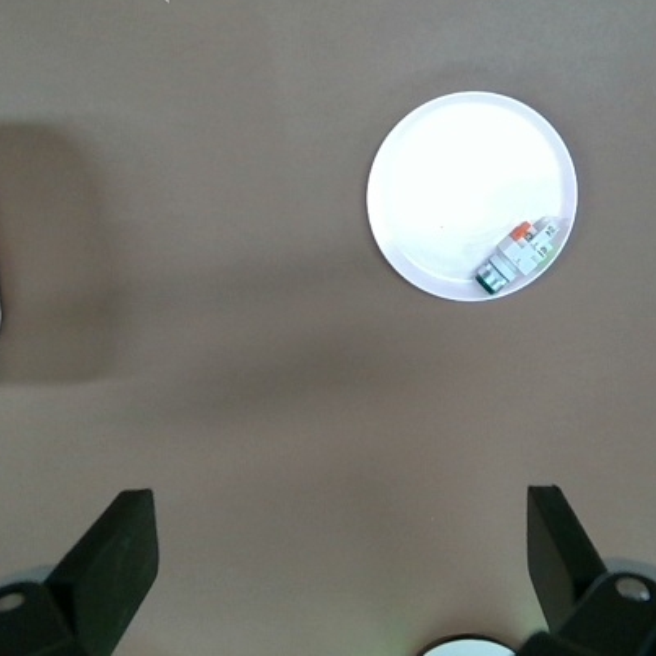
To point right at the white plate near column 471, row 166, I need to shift 0.094 m right and 0.103 m up.
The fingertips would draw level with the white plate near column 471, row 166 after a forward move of 0.416 m.
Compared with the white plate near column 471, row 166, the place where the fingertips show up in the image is lower.
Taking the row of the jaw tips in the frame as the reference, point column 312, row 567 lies below it.
